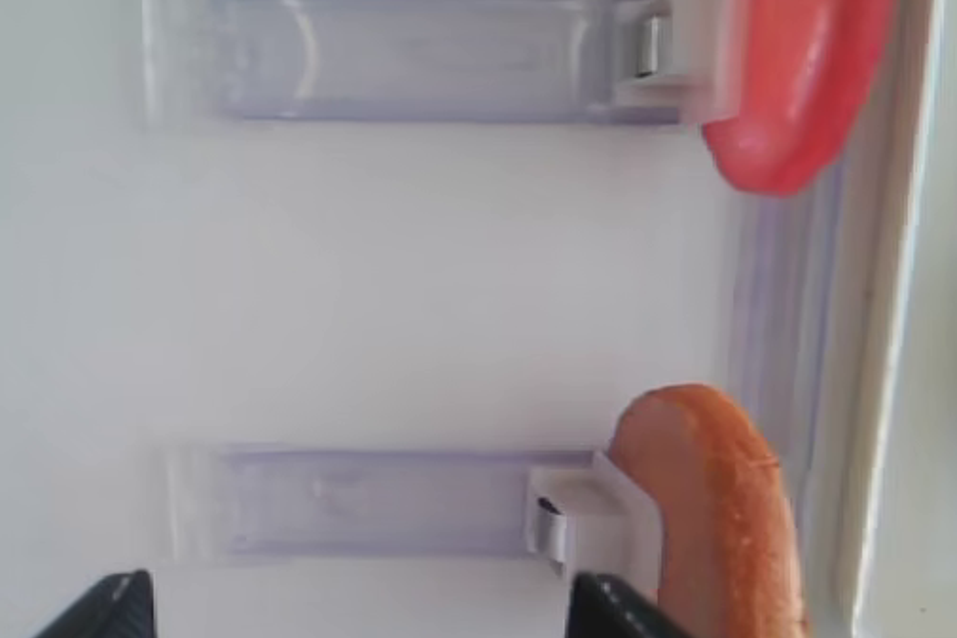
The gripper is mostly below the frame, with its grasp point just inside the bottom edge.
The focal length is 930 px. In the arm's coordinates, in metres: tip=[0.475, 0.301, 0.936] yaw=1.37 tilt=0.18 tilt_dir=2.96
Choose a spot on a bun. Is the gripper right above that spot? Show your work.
Bun: at (685, 442)
Going straight down, the gripper lands at: (356, 389)
Error right in the picture ≈ 0.072 m
Error up in the picture ≈ 0.001 m
Picture right, in the arm's axes = (cos(yaw), sin(yaw)) = (cos(1.37), sin(1.37)) = (0.199, 0.980)
Picture up, in the arm's axes = (-sin(yaw), cos(yaw)) = (-0.980, 0.199)
Move = error right · picture right + error up · picture up = 0.072 · (0.199, 0.980) + 0.001 · (-0.980, 0.199) = (0.013, 0.071) m
New position = tip + move = (0.475, 0.301) + (0.013, 0.071) = (0.488, 0.372) m
Distance to move = √(0.013² + 0.071²) = 0.072 m
Lined up (within 0.02 m)? 0.072 ≥ 0.02, so no
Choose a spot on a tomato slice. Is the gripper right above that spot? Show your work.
Tomato slice: at (819, 35)
Going straight down, the gripper lands at: (356, 389)
Error right in the picture ≈ 0.100 m
Error up in the picture ≈ 0.088 m
Picture right, in the arm's axes = (cos(yaw), sin(yaw)) = (cos(1.37), sin(1.37)) = (0.199, 0.980)
Picture up, in the arm's axes = (-sin(yaw), cos(yaw)) = (-0.980, 0.199)
Move = error right · picture right + error up · picture up = 0.100 · (0.199, 0.980) + 0.088 · (-0.980, 0.199) = (-0.066, 0.116) m
New position = tip + move = (0.475, 0.301) + (-0.066, 0.116) = (0.409, 0.417) m
Distance to move = √((-0.066)² + 0.116²) = 0.133 m
Lined up (within 0.02 m)? 0.133 ≥ 0.02, so no
